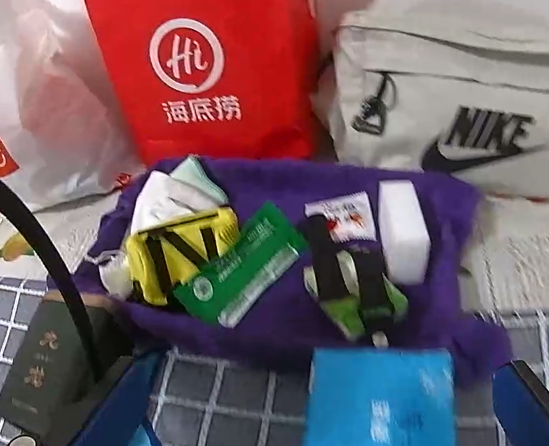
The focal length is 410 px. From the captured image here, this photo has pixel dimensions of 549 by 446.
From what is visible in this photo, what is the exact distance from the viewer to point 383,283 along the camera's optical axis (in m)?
0.30

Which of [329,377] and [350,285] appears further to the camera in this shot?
[350,285]

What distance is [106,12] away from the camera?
1.220ft

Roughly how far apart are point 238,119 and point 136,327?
0.789ft

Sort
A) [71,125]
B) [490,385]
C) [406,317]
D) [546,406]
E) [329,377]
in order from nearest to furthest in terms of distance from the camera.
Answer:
[546,406]
[329,377]
[490,385]
[406,317]
[71,125]

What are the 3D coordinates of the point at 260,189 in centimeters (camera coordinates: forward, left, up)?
(44.3, 1.5, 3.6)

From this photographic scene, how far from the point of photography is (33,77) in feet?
1.26

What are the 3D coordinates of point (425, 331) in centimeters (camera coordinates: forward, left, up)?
(27.2, -10.8, -7.9)

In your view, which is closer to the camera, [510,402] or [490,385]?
[510,402]

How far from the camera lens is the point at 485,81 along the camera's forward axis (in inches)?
13.36

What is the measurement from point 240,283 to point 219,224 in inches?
2.40

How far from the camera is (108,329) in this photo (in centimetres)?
29.0

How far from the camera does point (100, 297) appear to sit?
0.30 m

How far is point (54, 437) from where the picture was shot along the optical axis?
69 millimetres

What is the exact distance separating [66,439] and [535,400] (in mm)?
105

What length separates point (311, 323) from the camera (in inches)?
12.38

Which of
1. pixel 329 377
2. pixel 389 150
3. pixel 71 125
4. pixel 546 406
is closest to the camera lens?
pixel 546 406

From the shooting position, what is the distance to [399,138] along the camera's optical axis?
381mm

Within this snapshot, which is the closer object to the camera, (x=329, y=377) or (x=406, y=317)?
(x=329, y=377)

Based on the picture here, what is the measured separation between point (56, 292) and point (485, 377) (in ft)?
1.16

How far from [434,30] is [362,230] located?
0.21 metres

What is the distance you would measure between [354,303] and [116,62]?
366 mm

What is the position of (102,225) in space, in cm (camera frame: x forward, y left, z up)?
(40.4, 18.3, -0.1)
